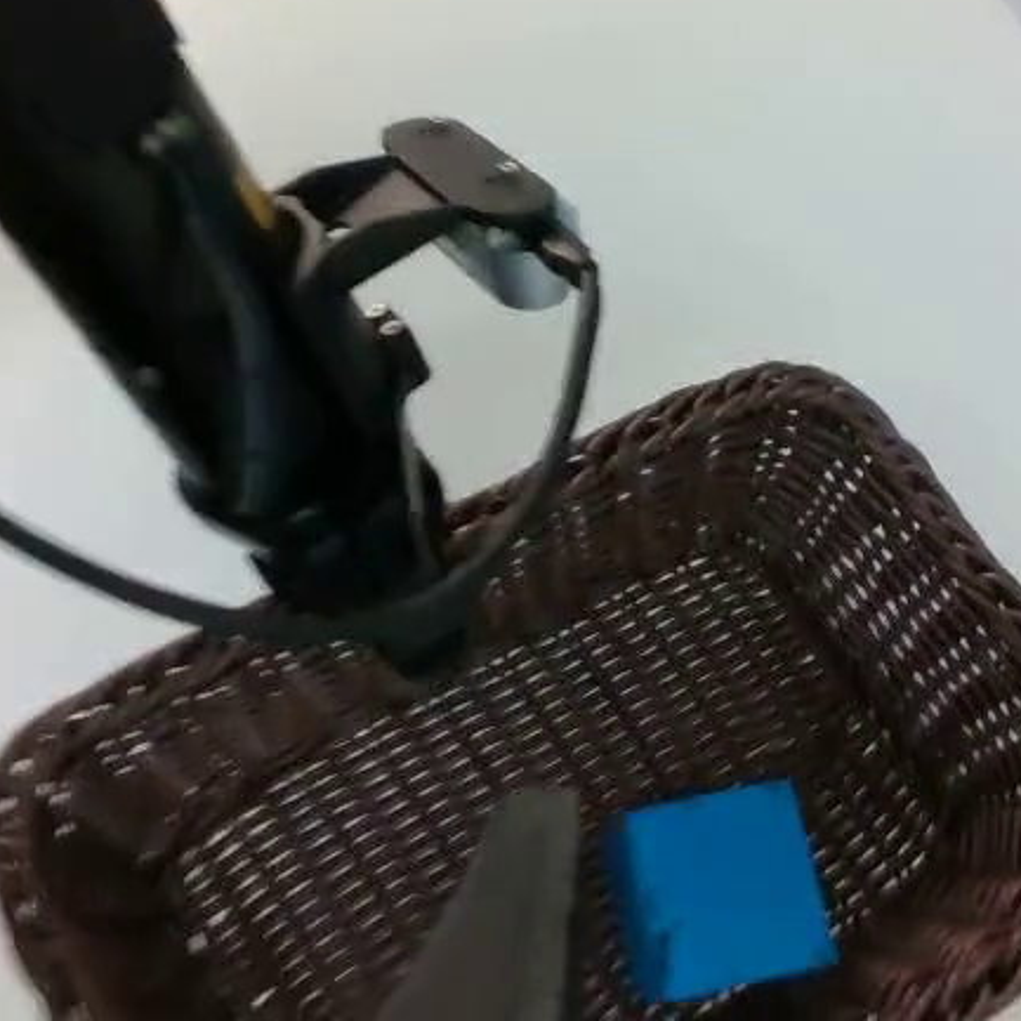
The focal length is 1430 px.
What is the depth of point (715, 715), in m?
0.54
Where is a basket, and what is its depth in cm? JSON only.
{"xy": [755, 595], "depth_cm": 55.9}
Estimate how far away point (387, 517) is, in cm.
36.7
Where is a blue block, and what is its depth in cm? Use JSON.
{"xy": [713, 868], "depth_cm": 45.6}
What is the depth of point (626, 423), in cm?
47.7
